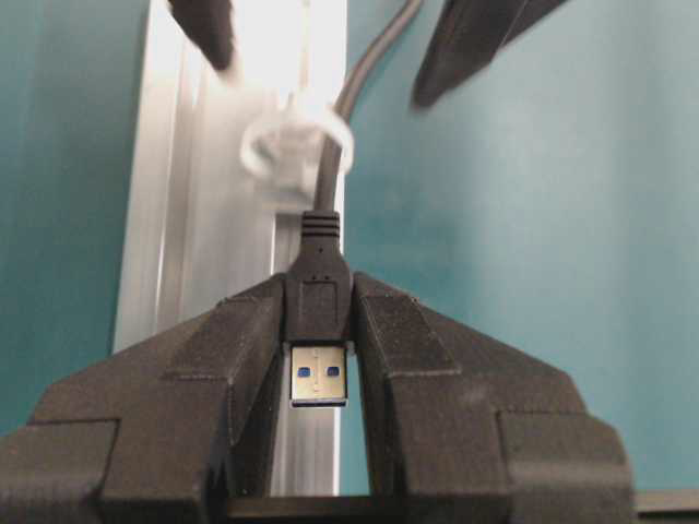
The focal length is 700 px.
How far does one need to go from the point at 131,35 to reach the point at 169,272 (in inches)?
3.63

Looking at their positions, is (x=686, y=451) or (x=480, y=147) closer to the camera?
(x=686, y=451)

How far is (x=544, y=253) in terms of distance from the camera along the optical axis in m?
0.22

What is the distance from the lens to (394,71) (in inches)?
9.34

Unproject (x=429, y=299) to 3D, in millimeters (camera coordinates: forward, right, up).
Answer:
(216, 29, -13)

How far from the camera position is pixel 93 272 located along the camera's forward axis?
0.703 ft

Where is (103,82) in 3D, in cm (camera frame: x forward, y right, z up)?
(23.2, -7.8, 5.9)

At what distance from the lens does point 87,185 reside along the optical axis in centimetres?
22.2

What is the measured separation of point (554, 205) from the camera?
0.23 meters

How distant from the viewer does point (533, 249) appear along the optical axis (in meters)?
0.22

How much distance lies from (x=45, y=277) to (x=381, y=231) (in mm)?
105

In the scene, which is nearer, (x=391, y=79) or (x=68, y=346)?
(x=68, y=346)

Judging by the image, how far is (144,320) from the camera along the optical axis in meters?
0.19

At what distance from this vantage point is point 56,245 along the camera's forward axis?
217 millimetres

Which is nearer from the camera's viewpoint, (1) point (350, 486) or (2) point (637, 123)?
(1) point (350, 486)

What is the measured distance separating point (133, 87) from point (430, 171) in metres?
0.10

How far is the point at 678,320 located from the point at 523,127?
0.260 feet
